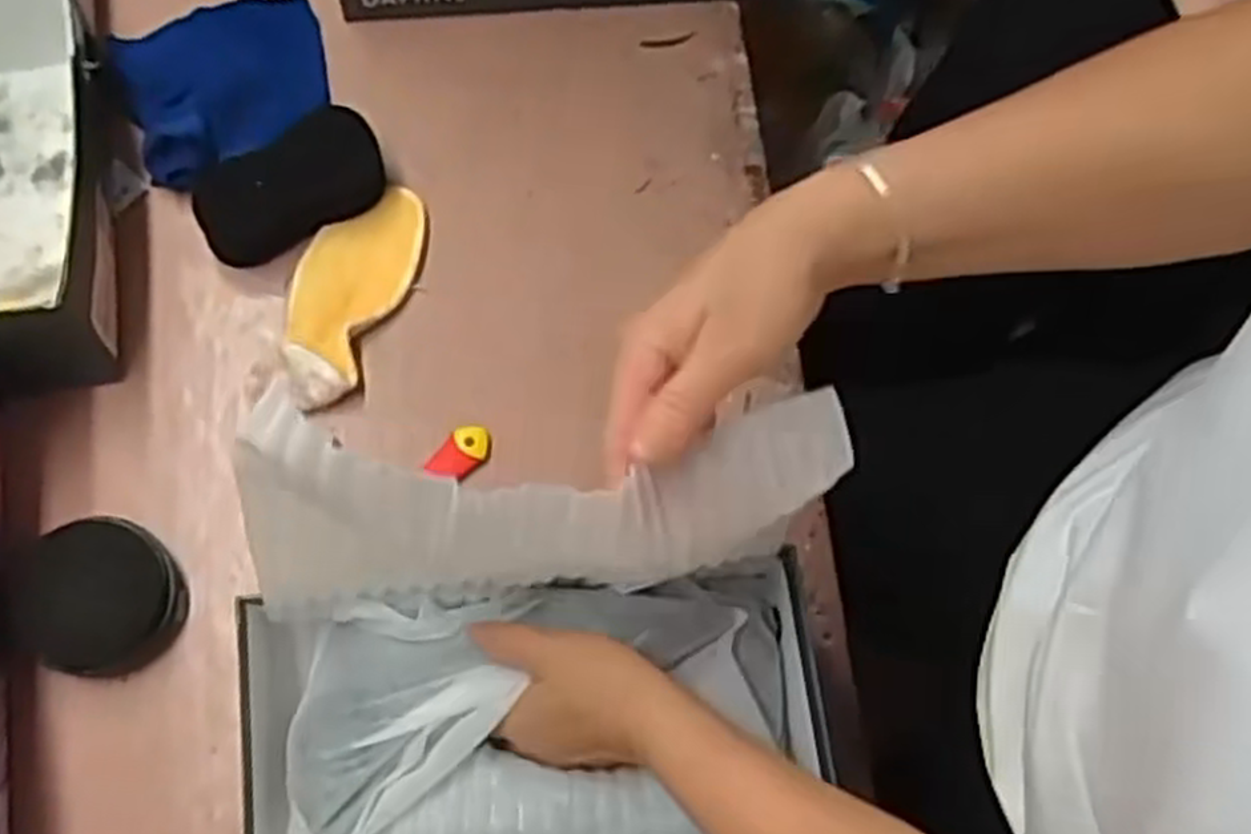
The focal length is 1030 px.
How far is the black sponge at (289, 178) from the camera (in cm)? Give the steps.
Opposite edges: (202, 234), (378, 140)
Real size ≈ 13.0 cm
Size in the image = √((378 - 202)² + (234 - 140)²) = 200 px
Depth = focal length × real size / size in the image = 1030 × 13.0 / 200 = 67.0 cm
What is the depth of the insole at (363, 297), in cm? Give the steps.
Opposite edges: (409, 187), (296, 399)
Real size ≈ 15.5 cm
Size in the image = √((409 - 296)² + (399 - 187)²) = 240 px
Depth = focal length × real size / size in the image = 1030 × 15.5 / 240 = 66.5 cm
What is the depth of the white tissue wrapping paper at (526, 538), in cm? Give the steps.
Opposite edges: (233, 472), (847, 472)
Real size ≈ 27.6 cm
Size in the image = 847 - 233 = 614 px
Depth = focal length × real size / size in the image = 1030 × 27.6 / 614 = 46.3 cm
